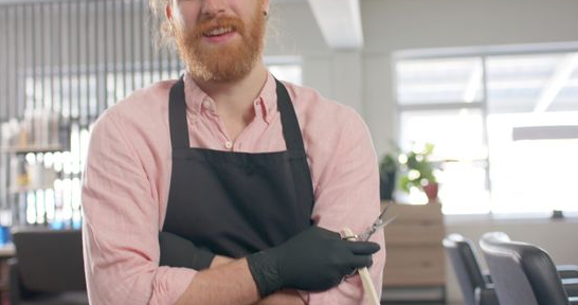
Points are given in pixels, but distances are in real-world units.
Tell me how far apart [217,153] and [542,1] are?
29.1ft

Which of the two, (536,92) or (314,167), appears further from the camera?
(536,92)

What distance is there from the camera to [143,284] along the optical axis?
1306mm

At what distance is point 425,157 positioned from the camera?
361 inches

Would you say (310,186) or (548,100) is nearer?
(310,186)

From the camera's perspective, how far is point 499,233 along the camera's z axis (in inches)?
136

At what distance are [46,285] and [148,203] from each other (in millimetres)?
4022

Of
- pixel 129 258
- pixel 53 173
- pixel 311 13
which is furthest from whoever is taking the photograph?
pixel 311 13

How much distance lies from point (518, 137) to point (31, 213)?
562 cm

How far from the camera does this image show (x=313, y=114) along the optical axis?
58.3 inches

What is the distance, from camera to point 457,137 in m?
10.00

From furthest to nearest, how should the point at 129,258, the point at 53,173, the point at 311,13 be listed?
the point at 311,13 → the point at 53,173 → the point at 129,258

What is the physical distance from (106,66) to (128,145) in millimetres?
7581

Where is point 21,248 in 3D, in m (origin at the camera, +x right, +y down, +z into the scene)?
(-1.62, 0.58, 5.18)

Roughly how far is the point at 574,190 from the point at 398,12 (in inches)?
113

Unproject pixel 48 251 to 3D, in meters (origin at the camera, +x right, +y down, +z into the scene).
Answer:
(-1.44, 0.59, 5.13)

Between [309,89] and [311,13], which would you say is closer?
[309,89]

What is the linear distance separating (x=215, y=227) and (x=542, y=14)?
892 cm

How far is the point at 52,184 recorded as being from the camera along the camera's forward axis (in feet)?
24.7

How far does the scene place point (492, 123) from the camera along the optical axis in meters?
9.94

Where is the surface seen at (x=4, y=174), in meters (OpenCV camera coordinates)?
(-3.04, 0.23, 9.17)

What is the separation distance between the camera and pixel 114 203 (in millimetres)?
1354

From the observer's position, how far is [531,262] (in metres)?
2.54
